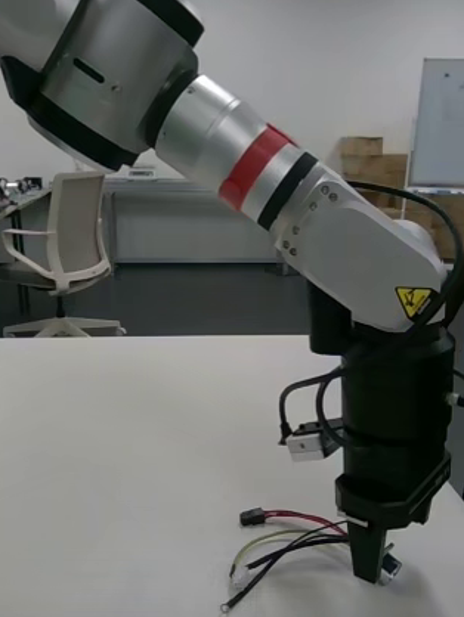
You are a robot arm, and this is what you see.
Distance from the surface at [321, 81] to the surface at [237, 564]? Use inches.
approx 200.9 in

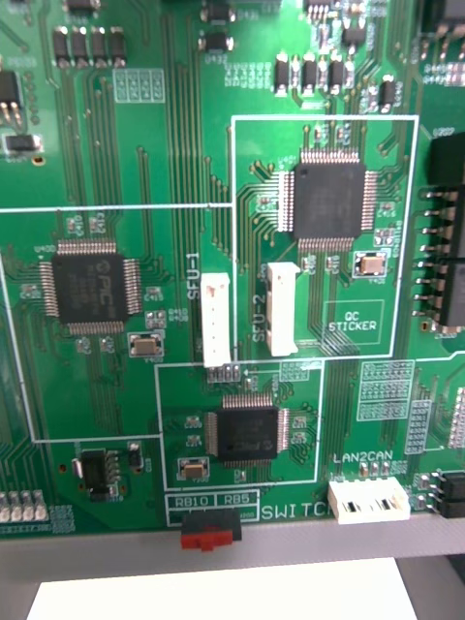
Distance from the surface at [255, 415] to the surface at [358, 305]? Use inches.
approx 0.9 in

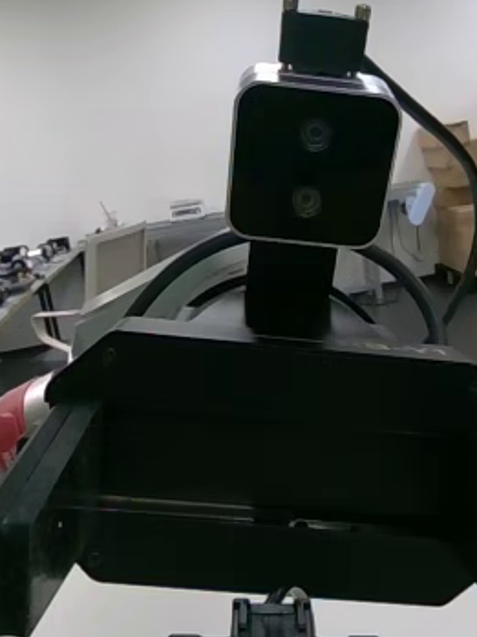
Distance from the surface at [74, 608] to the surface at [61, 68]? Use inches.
approx 189.9 in

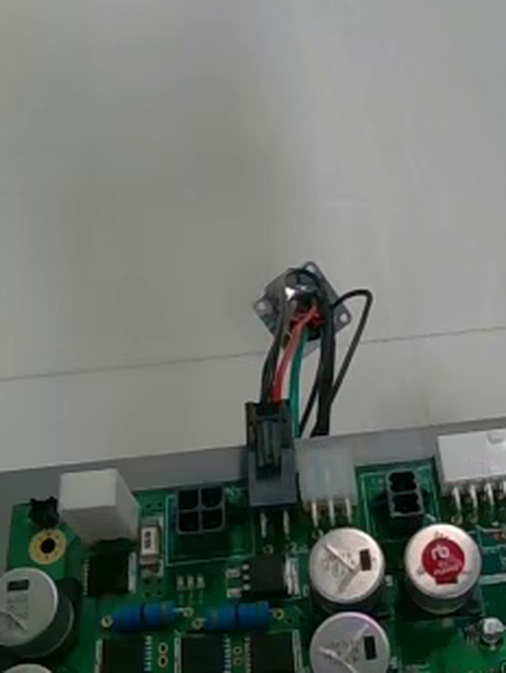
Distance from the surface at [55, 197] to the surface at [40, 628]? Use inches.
approx 13.3 in

